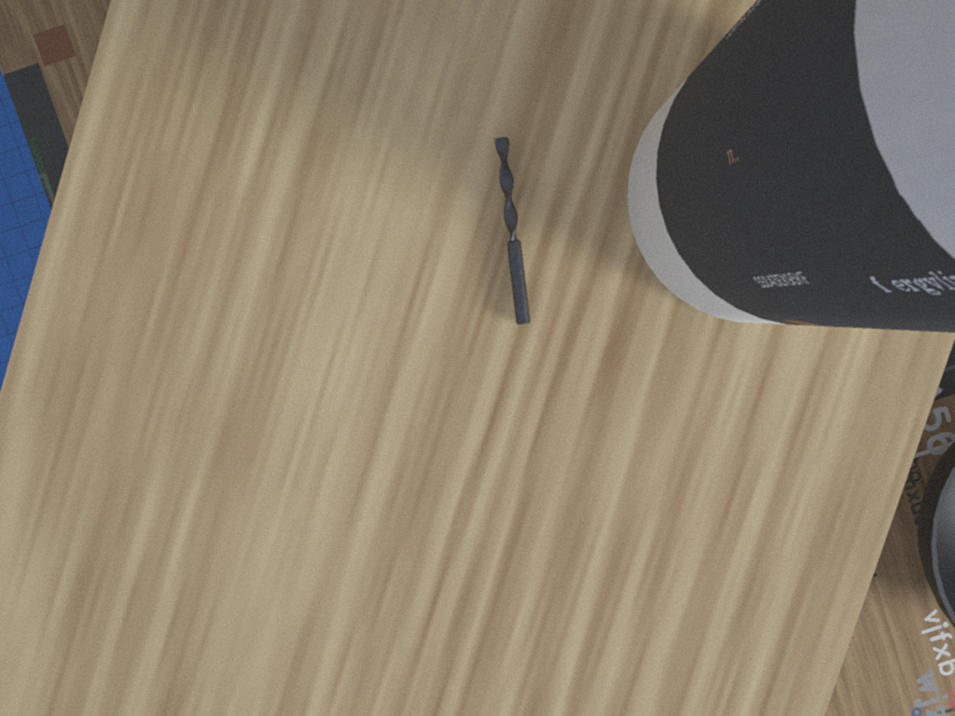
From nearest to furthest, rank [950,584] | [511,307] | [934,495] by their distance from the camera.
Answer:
1. [511,307]
2. [934,495]
3. [950,584]

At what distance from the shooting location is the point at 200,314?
0.250 m

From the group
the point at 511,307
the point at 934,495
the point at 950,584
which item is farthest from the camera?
the point at 950,584

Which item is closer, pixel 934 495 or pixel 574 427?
pixel 574 427

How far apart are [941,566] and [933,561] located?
6.9cm

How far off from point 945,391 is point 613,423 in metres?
0.436

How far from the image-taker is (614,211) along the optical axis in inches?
9.78

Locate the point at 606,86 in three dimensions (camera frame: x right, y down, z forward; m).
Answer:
(0.038, -0.079, 0.246)

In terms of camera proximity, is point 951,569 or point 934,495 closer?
point 934,495

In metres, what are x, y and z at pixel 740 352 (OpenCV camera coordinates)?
(0.078, -0.002, 0.251)

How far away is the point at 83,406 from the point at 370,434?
86 mm

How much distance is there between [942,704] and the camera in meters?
0.596

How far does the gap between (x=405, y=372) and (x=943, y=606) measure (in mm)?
438

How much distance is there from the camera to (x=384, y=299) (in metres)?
0.250

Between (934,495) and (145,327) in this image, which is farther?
(934,495)

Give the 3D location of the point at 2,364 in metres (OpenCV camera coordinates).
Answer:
(-0.737, 0.011, 1.311)

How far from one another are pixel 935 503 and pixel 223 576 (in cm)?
44.4

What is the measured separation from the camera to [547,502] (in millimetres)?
253

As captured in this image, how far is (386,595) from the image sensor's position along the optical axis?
0.837 ft

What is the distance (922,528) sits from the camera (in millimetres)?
530

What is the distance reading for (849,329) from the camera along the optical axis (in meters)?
0.250

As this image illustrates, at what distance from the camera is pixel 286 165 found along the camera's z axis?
9.76 inches

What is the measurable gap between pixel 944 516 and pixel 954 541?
0.78 inches
